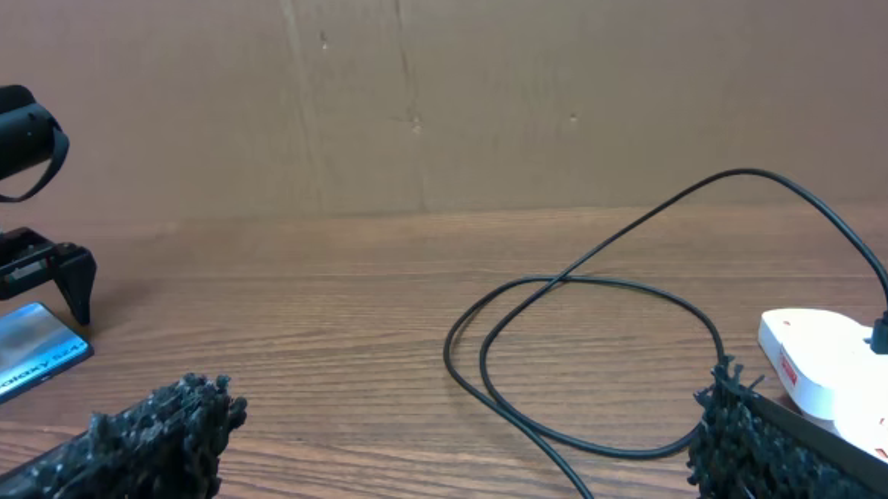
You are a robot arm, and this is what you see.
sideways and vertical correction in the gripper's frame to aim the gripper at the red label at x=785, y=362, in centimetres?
right 19.1 centimetres / down 12.9 centimetres
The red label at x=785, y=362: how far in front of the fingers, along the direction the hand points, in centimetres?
about 16.5 centimetres
